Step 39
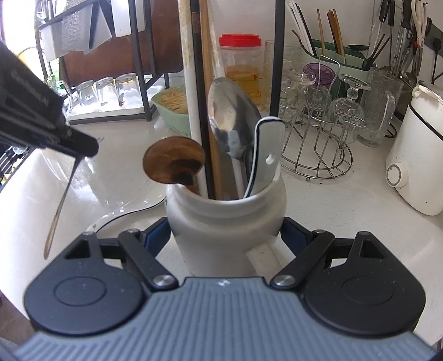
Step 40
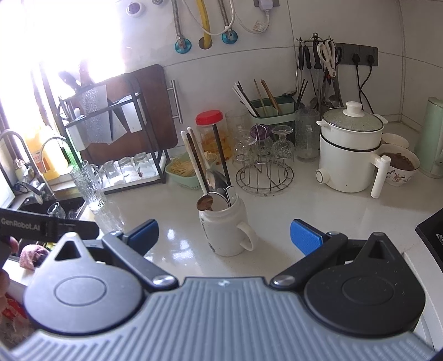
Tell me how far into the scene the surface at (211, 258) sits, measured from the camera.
39.6cm
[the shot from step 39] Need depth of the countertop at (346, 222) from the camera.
22.9cm
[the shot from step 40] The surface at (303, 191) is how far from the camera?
51.4cm
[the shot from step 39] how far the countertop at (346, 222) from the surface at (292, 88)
21.6cm
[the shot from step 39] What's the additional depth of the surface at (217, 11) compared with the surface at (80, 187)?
10.5cm
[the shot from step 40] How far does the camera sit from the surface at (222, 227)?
34.1cm
